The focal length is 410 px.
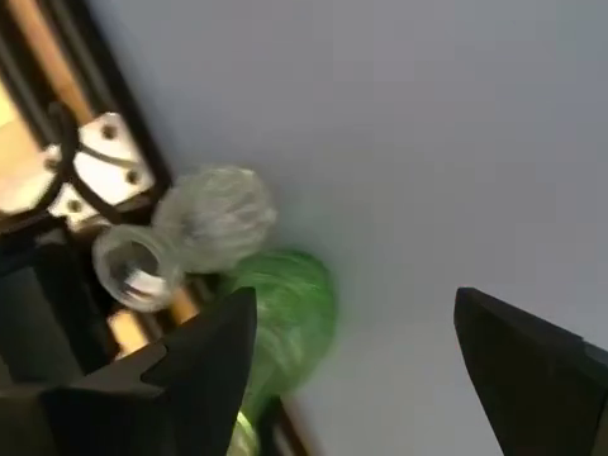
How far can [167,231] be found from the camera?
260 mm

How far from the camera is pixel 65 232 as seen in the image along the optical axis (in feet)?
0.677

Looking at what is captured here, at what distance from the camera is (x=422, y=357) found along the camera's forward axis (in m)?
0.272

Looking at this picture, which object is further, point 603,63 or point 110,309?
point 110,309

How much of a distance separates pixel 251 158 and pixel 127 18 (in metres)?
0.112

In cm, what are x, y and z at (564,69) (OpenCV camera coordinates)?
(12.7, -7.8, 19.5)

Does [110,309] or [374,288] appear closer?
[110,309]

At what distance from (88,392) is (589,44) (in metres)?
0.239

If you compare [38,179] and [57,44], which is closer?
[57,44]

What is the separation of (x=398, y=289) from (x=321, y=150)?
0.329 ft

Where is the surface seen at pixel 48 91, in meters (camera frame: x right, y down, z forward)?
(-0.166, -0.089, 0.271)

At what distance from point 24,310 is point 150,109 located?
15.5cm

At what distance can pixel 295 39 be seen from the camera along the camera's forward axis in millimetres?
227

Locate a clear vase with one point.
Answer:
[193,228]

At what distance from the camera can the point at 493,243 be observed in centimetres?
23.3

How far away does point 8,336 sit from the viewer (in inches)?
5.92

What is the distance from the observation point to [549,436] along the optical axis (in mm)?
68

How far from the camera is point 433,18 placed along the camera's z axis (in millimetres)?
204
